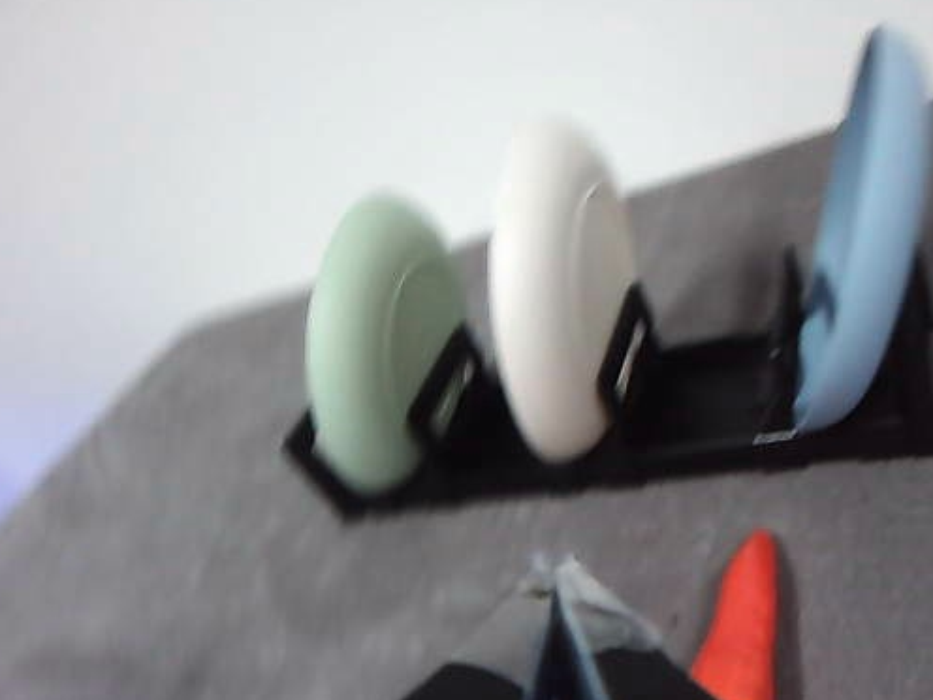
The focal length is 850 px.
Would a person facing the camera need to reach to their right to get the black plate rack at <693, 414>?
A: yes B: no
B: no
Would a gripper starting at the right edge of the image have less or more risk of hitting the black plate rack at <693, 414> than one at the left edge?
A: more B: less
A: more
